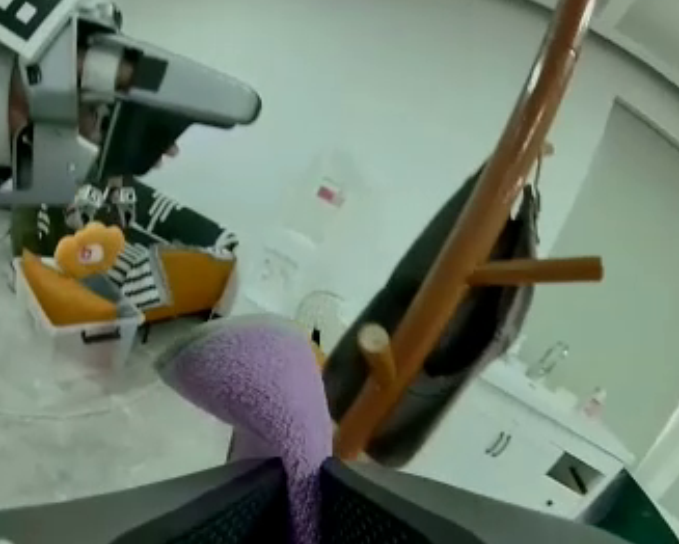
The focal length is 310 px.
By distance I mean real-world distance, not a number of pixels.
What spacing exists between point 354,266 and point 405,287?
57.06 inches

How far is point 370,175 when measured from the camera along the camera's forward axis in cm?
171.4

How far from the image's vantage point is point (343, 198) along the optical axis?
63.49 inches

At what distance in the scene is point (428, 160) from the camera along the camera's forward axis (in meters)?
1.640

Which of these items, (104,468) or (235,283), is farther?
(235,283)

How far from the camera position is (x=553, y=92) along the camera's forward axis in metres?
0.208

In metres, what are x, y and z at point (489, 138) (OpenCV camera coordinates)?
(0.794, -0.716, 1.563)

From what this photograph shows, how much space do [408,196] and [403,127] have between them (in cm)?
38.4

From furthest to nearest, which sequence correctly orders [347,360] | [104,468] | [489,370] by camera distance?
[489,370] → [104,468] → [347,360]

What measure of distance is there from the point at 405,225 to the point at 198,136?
1.500 meters

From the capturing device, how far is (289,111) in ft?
5.933

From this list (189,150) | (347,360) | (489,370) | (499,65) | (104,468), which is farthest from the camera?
(189,150)

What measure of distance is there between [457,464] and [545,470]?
39.4 cm

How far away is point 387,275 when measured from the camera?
1710 millimetres

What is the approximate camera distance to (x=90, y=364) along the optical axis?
101.7 centimetres

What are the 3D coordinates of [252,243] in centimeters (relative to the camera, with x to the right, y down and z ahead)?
(-53.6, -18.0, 189.6)

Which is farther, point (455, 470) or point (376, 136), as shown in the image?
point (376, 136)

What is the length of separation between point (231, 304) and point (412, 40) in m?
1.945

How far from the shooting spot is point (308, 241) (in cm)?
156.2

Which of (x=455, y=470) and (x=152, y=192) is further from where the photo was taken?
(x=152, y=192)

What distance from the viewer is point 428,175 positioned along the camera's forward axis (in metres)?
1.643

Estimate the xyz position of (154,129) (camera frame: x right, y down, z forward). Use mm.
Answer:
(-128, -104, 193)

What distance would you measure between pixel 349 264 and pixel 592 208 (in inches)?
53.31
